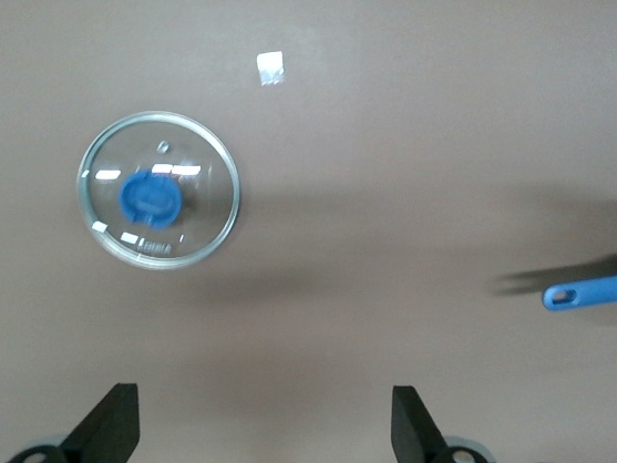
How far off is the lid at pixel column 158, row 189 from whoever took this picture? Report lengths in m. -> 0.426 meters
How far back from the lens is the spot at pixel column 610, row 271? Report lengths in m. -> 0.565 meters
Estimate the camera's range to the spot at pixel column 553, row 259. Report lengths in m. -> 0.550 meters
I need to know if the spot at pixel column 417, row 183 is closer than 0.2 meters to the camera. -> No
